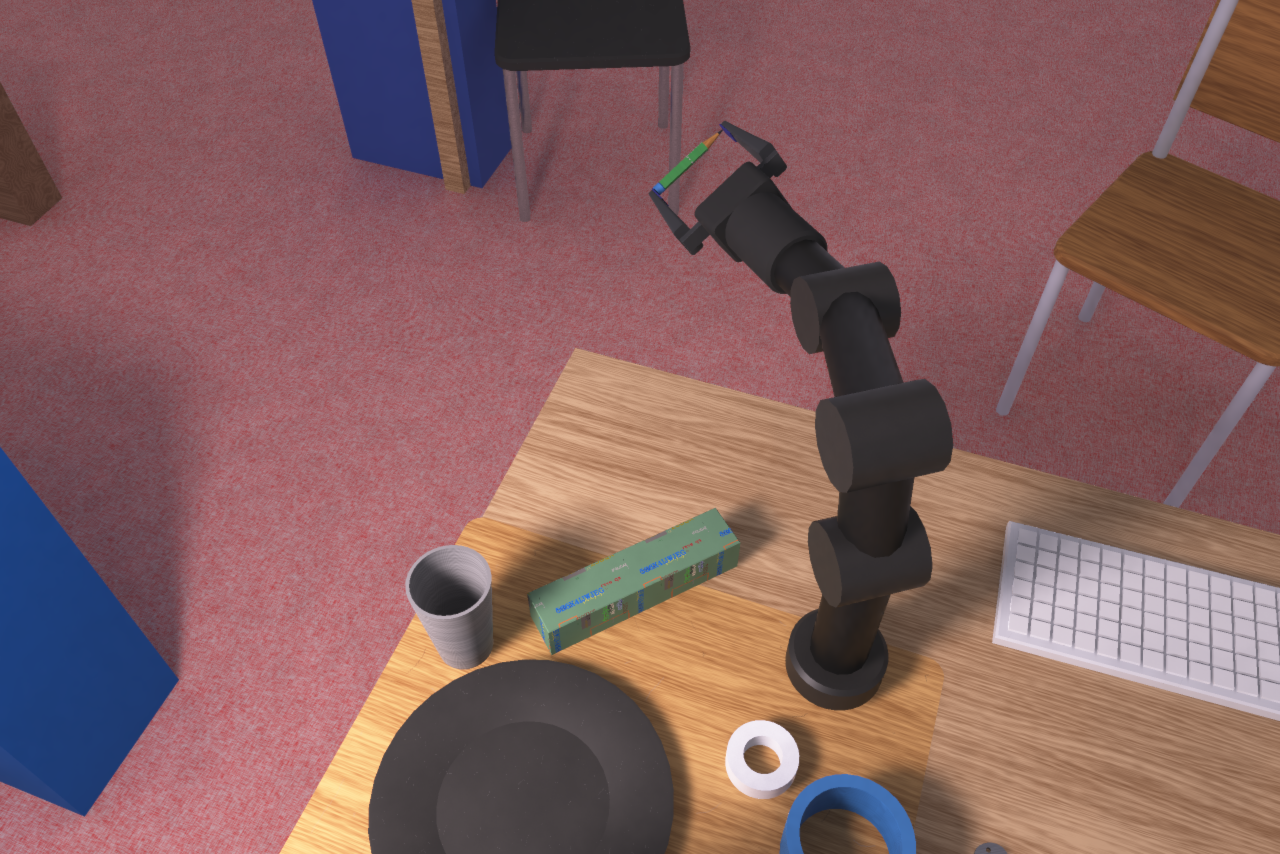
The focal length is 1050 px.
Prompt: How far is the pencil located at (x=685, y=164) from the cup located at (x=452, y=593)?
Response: Estimated: 47.3cm.

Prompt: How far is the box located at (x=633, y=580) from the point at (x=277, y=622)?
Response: Estimated: 124.8cm.

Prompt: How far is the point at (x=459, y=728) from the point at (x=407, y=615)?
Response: Estimated: 113.0cm.

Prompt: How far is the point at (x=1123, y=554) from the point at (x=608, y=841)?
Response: Estimated: 54.0cm.

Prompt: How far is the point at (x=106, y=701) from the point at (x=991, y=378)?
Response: Estimated: 185.0cm.

